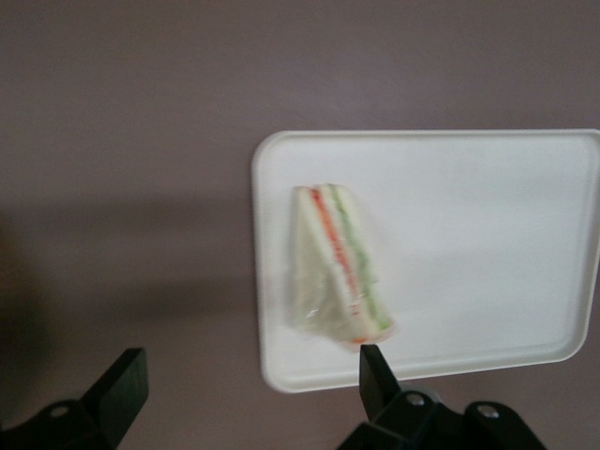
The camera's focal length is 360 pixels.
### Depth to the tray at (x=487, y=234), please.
38.7 cm

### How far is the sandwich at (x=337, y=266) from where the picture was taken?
30.6 cm

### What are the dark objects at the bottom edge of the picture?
Black gripper fingers

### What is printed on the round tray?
The tray is rectangular with rounded corners rather than round, and no print is visible on it.

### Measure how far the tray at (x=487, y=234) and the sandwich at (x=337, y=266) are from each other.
18.8 cm

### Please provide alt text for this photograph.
A wrapped triangular sandwich rests on a white rectangular tray, with black gripper fingers visible below.

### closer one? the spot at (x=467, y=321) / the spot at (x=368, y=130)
The spot at (x=368, y=130)

